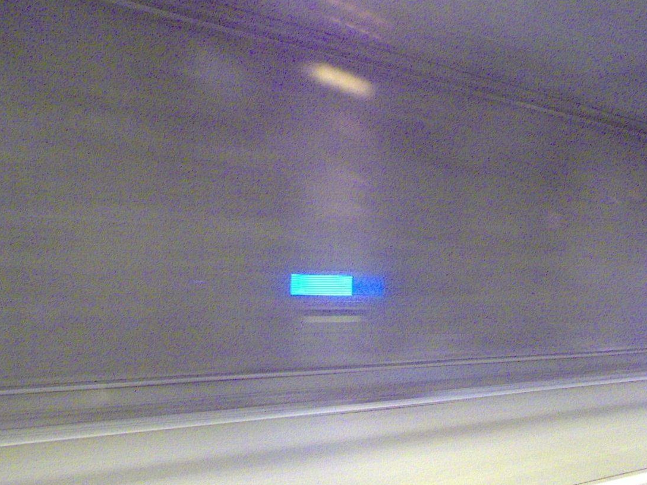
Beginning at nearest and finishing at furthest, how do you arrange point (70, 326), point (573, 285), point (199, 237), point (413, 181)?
point (70, 326) < point (199, 237) < point (413, 181) < point (573, 285)

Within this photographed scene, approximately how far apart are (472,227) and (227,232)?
4612 mm

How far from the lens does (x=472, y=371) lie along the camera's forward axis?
31.1 feet

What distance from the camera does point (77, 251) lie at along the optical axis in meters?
7.50

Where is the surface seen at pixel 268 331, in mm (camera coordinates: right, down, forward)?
(-807, 1276, 8672)

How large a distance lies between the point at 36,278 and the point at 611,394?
25.8 ft

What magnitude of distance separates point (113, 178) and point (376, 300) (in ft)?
14.1

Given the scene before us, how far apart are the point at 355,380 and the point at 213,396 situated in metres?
2.17

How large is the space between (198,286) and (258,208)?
1.38m

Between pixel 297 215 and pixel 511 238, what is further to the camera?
pixel 511 238

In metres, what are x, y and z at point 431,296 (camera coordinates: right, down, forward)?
(1.89, 0.91, 10.11)

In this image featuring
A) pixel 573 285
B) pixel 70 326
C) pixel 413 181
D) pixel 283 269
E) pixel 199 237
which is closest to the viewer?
pixel 70 326

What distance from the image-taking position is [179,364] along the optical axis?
26.4 ft

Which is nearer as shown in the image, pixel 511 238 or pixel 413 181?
pixel 413 181

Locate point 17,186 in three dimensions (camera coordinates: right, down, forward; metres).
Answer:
(-3.60, -0.63, 7.25)

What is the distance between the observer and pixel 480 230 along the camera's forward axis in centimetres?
1068

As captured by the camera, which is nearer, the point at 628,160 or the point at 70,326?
the point at 70,326

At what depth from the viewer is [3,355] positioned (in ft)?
23.4

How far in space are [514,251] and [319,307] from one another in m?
4.37

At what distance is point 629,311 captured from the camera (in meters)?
12.7

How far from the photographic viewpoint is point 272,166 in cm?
872

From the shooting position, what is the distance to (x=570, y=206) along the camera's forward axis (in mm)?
11802

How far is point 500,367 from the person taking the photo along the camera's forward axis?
9.98m
